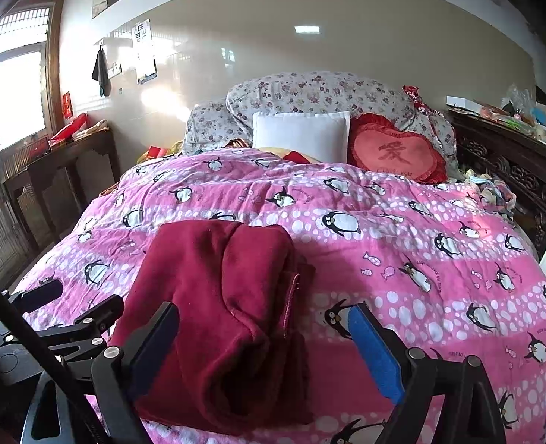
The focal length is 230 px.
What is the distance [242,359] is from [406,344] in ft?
0.55

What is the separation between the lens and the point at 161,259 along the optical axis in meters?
0.23

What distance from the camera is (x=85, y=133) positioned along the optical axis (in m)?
1.24

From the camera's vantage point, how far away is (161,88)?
4.084ft

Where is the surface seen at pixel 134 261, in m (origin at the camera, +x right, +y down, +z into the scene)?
(-0.221, 0.060, 0.314)

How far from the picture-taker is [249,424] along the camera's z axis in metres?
0.09

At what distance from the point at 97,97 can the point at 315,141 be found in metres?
1.89

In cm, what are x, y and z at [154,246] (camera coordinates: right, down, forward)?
(-14.9, 2.9, 25.8)

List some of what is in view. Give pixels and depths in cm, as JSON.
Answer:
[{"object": "garment", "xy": [216, 304], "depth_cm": 17.2}]

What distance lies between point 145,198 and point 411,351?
468 millimetres

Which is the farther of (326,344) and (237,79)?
(237,79)

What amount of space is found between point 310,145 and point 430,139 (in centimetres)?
57.0

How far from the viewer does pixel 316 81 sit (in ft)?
2.83

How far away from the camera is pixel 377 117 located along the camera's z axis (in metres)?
0.83

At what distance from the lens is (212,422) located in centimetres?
8.4

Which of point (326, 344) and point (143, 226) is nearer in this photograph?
point (326, 344)

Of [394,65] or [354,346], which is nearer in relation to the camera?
[354,346]

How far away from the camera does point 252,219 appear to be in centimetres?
36.3
